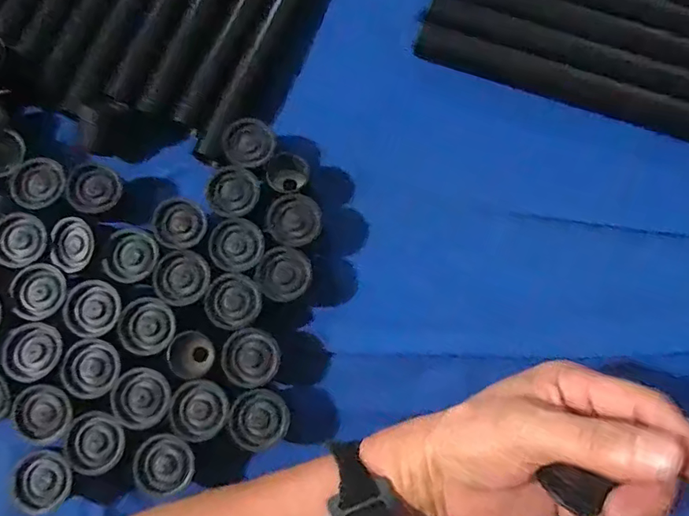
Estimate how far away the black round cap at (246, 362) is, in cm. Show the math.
Edges: (249, 328), (249, 390)
Actual span ~ 4.0 cm
Apparent span = 390 - 328 = 62 px
Focal length ~ 500 px
Depth = focal length * actual span / apparent span = 500 * 4.0 / 62 = 32.3 cm
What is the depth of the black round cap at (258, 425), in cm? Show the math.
Edges: (258, 388), (258, 452)
Actual span ~ 4.1 cm
Apparent span = 452 - 388 = 64 px
Depth = focal length * actual span / apparent span = 500 * 4.1 / 64 = 32.0 cm
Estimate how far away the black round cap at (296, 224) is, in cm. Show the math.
Edges: (264, 220), (321, 220)
Actual span ~ 3.9 cm
Apparent span = 321 - 264 = 57 px
Depth = focal length * actual span / apparent span = 500 * 3.9 / 57 = 34.2 cm
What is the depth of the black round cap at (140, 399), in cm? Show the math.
Edges: (140, 367), (140, 431)
Actual span ~ 3.9 cm
Apparent span = 431 - 367 = 64 px
Depth = focal length * actual span / apparent span = 500 * 3.9 / 64 = 30.5 cm
